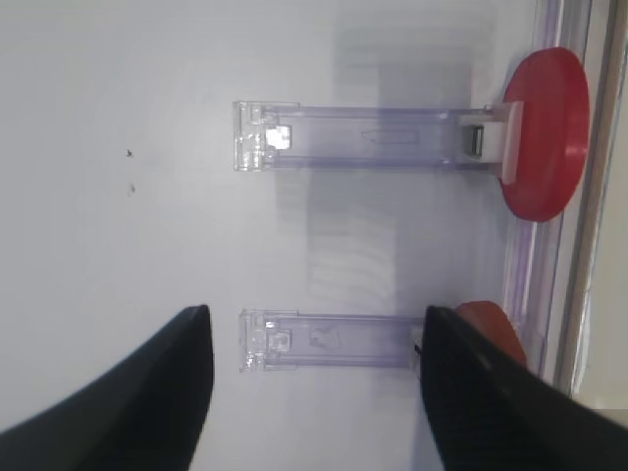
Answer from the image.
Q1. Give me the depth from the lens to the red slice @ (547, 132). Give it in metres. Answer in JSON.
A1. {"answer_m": 0.207}

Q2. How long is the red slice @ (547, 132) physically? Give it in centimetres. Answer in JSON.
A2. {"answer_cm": 7.6}

